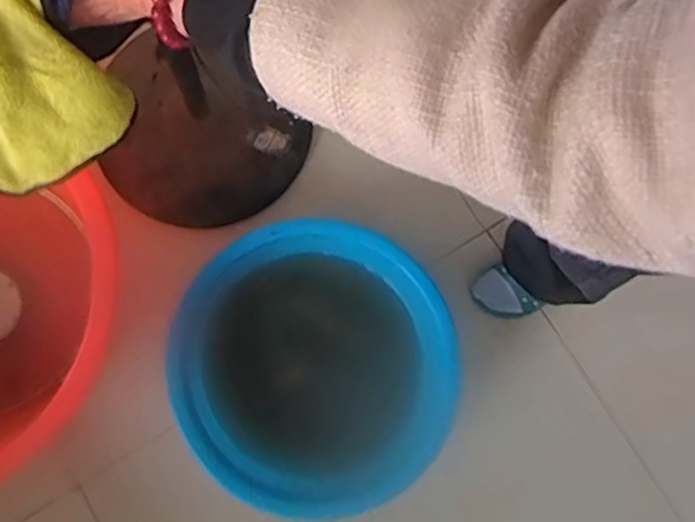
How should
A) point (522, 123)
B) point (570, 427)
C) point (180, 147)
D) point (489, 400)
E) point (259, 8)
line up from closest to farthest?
point (522, 123)
point (259, 8)
point (180, 147)
point (570, 427)
point (489, 400)

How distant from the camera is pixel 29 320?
1099 millimetres

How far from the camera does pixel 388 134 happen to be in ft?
0.922

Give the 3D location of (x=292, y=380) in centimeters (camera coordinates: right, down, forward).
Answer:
(-9.9, 21.2, 119.4)

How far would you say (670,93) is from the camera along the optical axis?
20.4 cm

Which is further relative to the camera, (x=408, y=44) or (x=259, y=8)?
(x=259, y=8)

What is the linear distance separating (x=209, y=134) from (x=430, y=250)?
439mm

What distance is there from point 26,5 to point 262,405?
0.941 metres

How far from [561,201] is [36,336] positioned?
105.9cm

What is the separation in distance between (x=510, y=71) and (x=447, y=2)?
0.045m

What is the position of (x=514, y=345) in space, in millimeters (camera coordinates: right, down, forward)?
(378, 189, 1561)

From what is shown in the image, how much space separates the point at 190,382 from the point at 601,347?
894 millimetres

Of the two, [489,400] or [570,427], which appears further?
[489,400]

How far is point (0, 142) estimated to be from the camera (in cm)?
40.7

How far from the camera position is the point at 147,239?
1184mm

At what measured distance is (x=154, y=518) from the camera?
162.4 cm

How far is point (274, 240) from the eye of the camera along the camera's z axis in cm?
104.9

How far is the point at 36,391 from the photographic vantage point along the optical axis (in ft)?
3.488

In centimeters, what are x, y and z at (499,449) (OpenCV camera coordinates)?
(30.9, 38.5, 142.0)

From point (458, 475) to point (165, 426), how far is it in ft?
2.097

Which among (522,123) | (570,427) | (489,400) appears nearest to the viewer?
(522,123)

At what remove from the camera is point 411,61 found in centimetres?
25.4

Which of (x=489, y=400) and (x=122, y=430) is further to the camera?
(x=489, y=400)
